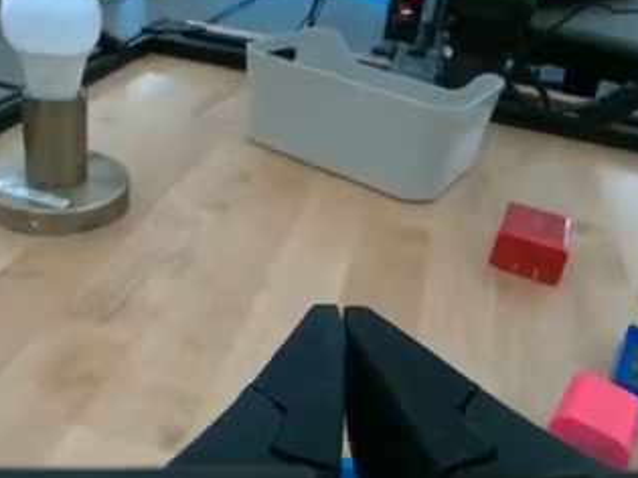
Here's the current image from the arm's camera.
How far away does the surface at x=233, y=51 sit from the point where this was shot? 764 mm
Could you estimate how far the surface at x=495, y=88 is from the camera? 577 mm
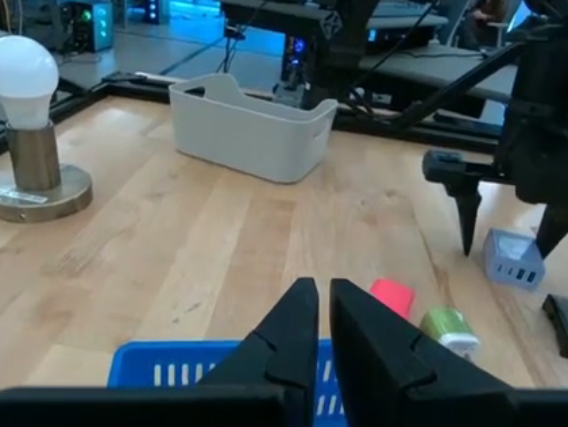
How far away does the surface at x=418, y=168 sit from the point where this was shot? 650 mm
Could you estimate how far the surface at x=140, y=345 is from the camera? 221 mm
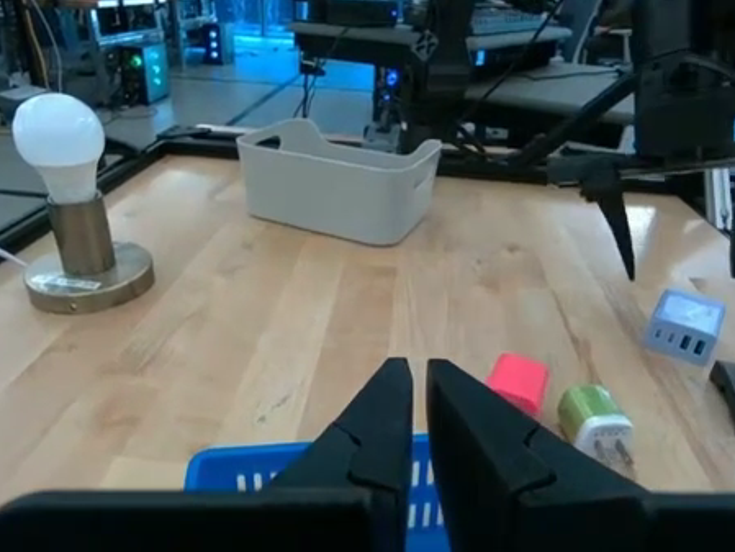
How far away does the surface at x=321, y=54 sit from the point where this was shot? 1186 mm
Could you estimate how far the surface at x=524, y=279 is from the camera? 498 mm
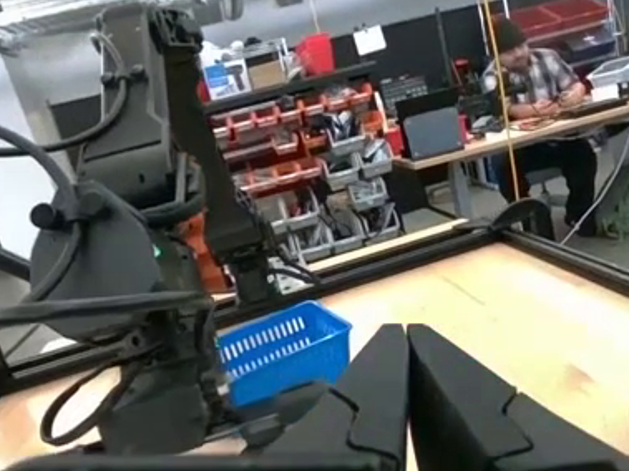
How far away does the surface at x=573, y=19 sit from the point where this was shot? 3616 mm
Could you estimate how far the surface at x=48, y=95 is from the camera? 4430 mm
